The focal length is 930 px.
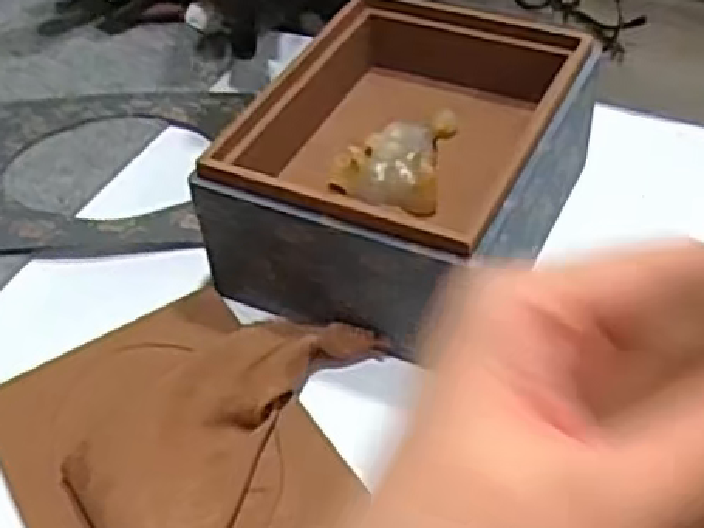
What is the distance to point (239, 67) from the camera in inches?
29.81

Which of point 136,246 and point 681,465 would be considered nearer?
point 681,465

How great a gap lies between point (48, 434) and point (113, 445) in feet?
0.12

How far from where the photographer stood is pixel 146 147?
27.03 inches

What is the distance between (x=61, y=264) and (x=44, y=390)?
0.390 ft

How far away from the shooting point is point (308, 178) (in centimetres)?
57.6

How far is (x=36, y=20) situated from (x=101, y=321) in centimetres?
37.4

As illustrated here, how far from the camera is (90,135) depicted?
0.69 metres

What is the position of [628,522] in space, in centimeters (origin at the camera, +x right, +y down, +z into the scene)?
(5.5, 5.1, 18.4)

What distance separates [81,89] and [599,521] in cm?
64.5

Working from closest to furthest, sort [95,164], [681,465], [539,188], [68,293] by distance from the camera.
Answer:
[681,465], [539,188], [68,293], [95,164]

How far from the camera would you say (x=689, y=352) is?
0.648 ft

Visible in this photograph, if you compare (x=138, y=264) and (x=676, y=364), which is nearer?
(x=676, y=364)

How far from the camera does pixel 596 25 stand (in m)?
0.77

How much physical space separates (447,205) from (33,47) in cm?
43.3

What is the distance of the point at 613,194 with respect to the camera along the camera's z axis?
0.63 metres

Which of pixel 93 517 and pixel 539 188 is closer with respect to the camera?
pixel 93 517

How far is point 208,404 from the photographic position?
0.51m

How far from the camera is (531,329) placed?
20.5cm

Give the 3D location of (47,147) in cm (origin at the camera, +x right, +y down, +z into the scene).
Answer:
(-22.1, -8.4, 68.1)

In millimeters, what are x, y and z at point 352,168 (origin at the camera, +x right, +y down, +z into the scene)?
(0, -57, 554)

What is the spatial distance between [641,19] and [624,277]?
636mm

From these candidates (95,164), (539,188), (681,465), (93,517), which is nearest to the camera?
(681,465)
